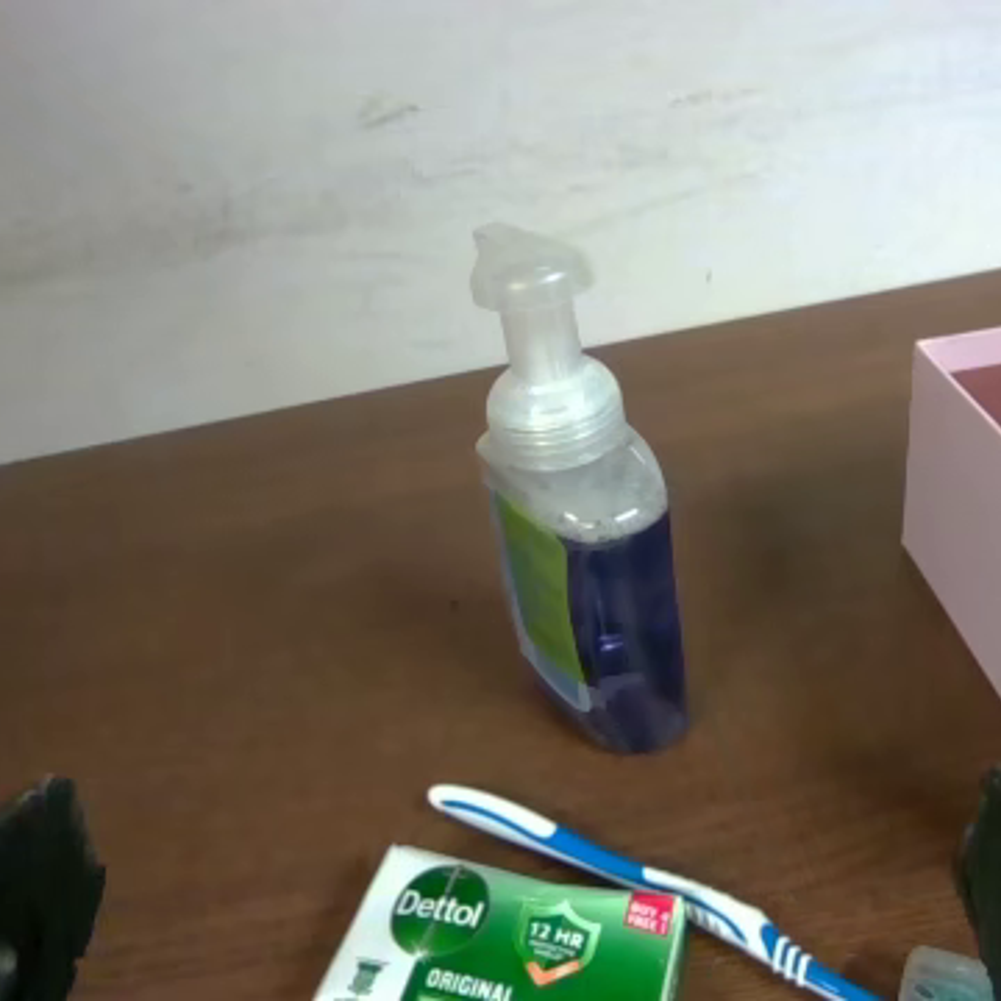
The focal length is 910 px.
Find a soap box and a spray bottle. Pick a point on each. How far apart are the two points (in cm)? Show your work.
Soap box: pixel (468, 932), depth: about 23.5 cm
Spray bottle: pixel (574, 476), depth: about 26.0 cm
Offset in the image plane: about 12.3 cm
Depth offset = 26.0 - 23.5 = 2.5 cm
Straight-line distance = sqrt(offset in the image plane^2 + depth offset^2) = sqrt(12.3^2 + 2.5^2) = 12.6 cm
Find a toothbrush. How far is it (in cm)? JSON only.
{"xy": [474, 807], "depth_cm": 29.6}
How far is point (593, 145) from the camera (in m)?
0.558
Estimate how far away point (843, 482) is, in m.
0.437
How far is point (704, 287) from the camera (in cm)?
61.3
